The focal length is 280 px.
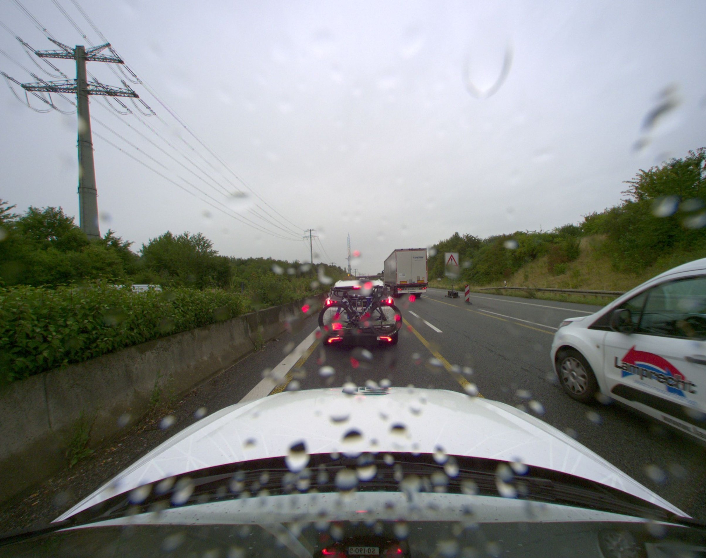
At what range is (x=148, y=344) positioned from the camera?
3.61m

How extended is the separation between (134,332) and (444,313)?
38.3ft

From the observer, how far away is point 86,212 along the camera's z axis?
74896 millimetres

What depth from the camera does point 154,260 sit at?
4232cm

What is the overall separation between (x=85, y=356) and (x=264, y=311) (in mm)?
4815

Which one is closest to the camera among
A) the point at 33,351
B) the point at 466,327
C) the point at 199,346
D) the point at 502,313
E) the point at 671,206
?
the point at 33,351

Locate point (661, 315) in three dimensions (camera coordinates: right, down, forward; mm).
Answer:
(2792, 330, 2468)

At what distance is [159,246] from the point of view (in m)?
43.5

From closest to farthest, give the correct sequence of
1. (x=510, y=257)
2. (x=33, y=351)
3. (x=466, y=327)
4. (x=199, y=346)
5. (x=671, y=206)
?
(x=33, y=351), (x=199, y=346), (x=466, y=327), (x=671, y=206), (x=510, y=257)

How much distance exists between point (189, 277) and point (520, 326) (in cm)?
4249

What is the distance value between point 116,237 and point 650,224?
54160mm

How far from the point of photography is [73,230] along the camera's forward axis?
32.4 m

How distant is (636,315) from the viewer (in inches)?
99.3

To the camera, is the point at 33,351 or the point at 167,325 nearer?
the point at 33,351

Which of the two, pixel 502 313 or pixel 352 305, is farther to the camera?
pixel 502 313

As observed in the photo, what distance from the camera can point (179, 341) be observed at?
4168mm

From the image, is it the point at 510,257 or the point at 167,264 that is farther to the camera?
the point at 167,264

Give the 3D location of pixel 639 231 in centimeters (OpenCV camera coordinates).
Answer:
(2263, -367, 2160)

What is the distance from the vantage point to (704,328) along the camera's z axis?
2.14m

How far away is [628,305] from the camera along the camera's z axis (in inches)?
111

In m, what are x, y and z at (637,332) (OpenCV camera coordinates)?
(2.60, 0.49, 2.51)

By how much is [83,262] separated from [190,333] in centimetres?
2910

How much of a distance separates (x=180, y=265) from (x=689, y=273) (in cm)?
4644
